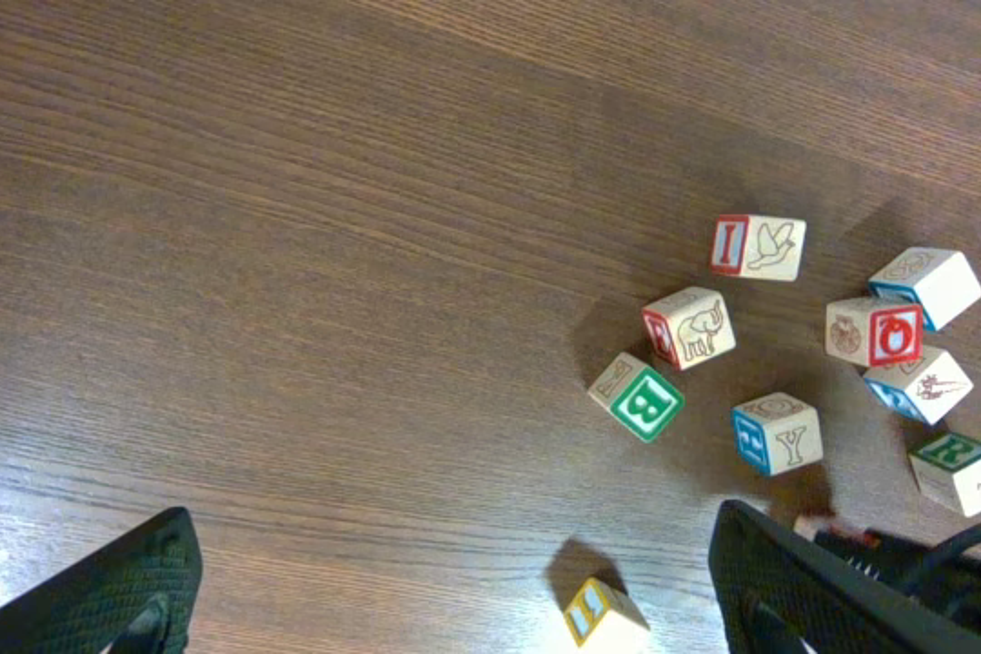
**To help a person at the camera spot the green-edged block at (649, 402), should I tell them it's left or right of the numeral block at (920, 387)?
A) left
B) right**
A)

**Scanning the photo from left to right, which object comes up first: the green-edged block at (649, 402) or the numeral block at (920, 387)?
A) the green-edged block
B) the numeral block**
A)

